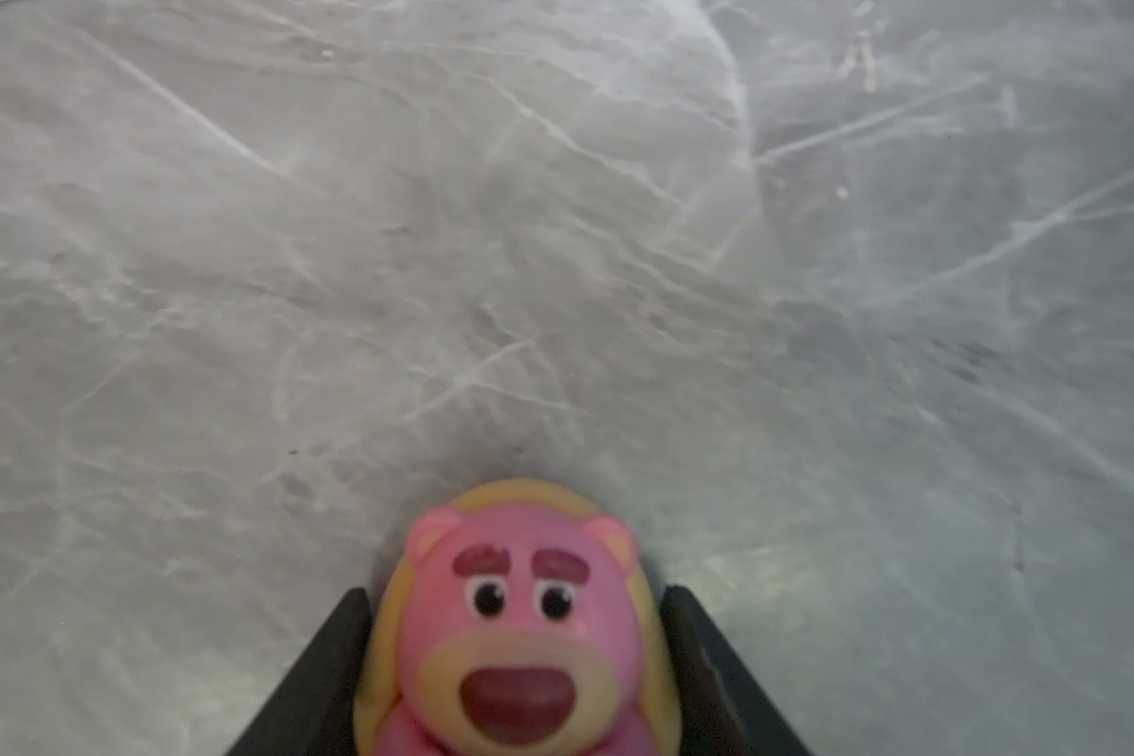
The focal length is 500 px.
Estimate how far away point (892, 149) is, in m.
0.12
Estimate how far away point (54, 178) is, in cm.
11.8
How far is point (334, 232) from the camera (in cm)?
11.5
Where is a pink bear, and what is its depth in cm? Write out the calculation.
Location: (518, 635)
Opposite edges: (397, 645), (641, 645)
Size in pixels = 641 - 397 = 244 px
Real size: about 3.5 cm
Depth = focal length * real size / size in pixels = 500 * 3.5 / 244 = 7.2 cm
